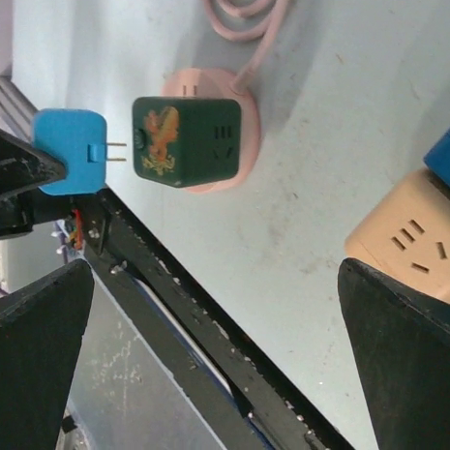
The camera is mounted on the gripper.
Query: With fingertips that can travel 10 inches in a straight line, would the gripper fail to reach the dark green box-shaped adapter?
Result: no
Query: is the round pink plastic power socket left of your jaws?
Result: yes
Query: To move the plug seen at x=415, y=239 onto the spot where the dark green box-shaped adapter seen at x=185, y=128 is, which way and how far in camera left/right, up/down and forward/back?
Result: 4.3 inches to the left; 2.6 inches up; 2.9 inches forward
